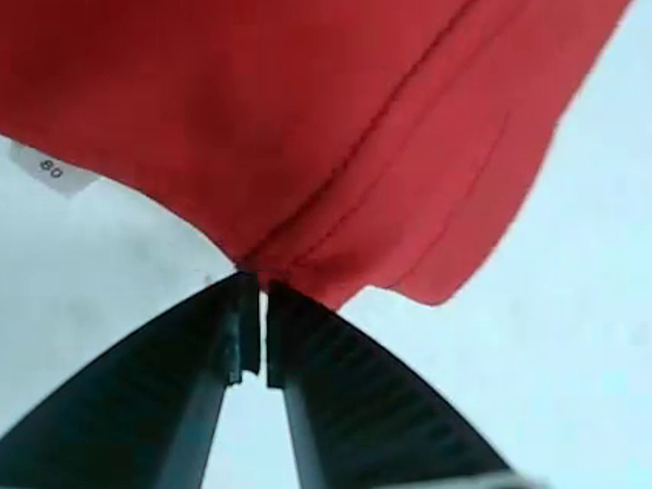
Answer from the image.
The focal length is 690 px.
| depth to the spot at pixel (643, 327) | 15.8 centimeters. |
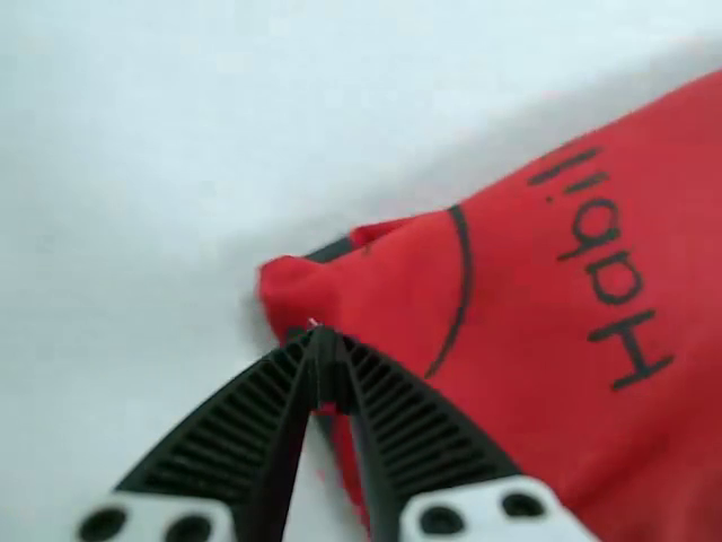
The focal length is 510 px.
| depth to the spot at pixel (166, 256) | 18.5 centimeters. |
